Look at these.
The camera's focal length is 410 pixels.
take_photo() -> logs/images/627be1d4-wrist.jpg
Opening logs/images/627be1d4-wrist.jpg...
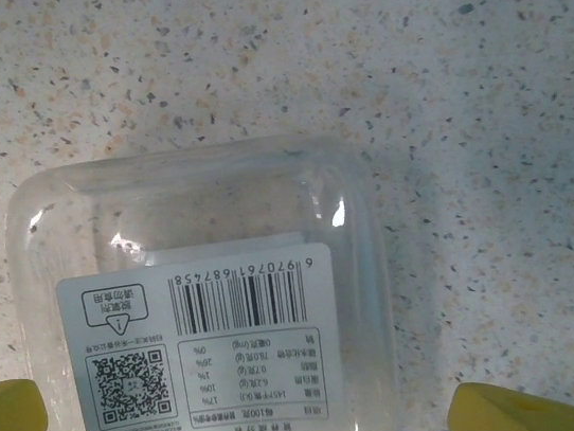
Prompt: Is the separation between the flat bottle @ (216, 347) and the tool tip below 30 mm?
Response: Yes

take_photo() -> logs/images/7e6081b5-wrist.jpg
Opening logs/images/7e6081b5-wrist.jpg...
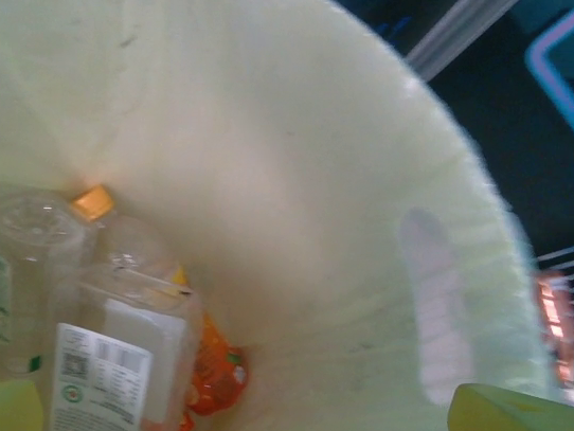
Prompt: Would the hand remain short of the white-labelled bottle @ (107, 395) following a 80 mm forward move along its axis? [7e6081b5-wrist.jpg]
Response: Yes

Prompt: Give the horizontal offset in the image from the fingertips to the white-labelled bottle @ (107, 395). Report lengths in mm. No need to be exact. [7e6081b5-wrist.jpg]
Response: 78 mm to the left

